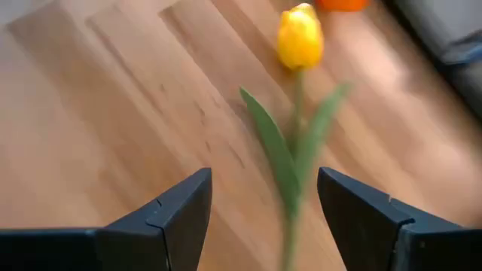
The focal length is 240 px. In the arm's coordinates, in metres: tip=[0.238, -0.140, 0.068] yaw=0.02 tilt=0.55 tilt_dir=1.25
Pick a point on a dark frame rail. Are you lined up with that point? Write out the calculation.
Dark frame rail: at (431, 51)
Where the gripper would land: (238, 177)
Gap right in the picture ~ 0.190 m
Gap up in the picture ~ 0.121 m
Picture right, in the arm's axes = (cos(yaw), sin(yaw)) = (cos(0.02), sin(0.02)) = (1.000, 0.020)
Picture up, in the arm's axes = (-sin(yaw), cos(yaw)) = (-0.020, 1.000)
Move = gap right * picture right + gap up * picture up = 0.190 * (1.000, 0.020) + 0.121 * (-0.020, 1.000) = (0.188, 0.125) m
Goal = tip + move = (0.238, -0.140) + (0.188, 0.125) = (0.426, -0.015) m
Distance to move = sqrt(0.188**2 + 0.125**2) = 0.226 m
Lined up (within 0.02 m)? 0.226 >= 0.02, so no
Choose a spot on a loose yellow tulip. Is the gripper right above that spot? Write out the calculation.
Loose yellow tulip: at (299, 37)
Where the gripper would land: (238, 177)
Gap right in the picture ~ 0.039 m
Gap up in the picture ~ 0.101 m
Picture right, in the arm's axes = (cos(yaw), sin(yaw)) = (cos(0.02), sin(0.02)) = (1.000, 0.020)
Picture up, in the arm's axes = (-sin(yaw), cos(yaw)) = (-0.020, 1.000)
Move = gap right * picture right + gap up * picture up = 0.039 * (1.000, 0.020) + 0.101 * (-0.020, 1.000) = (0.037, 0.102) m
Goal = tip + move = (0.238, -0.140) + (0.037, 0.102) = (0.275, -0.038) m
Distance to move = sqrt(0.037**2 + 0.102**2) = 0.109 m
Lined up (within 0.02 m)? 0.109 >= 0.02, so no
